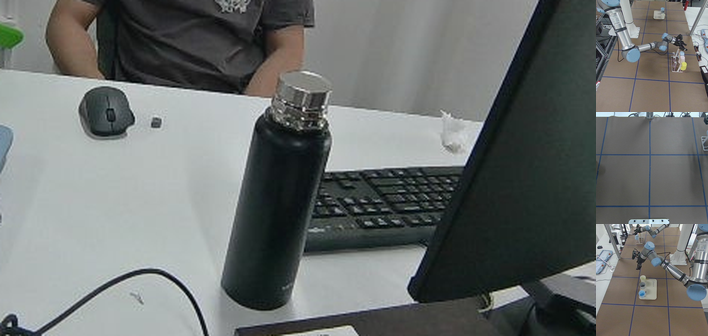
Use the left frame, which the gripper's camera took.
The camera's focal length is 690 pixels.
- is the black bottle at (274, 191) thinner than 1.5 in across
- no
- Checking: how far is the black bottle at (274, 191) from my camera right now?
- roughly 23.7 in
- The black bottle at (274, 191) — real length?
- roughly 9.1 in
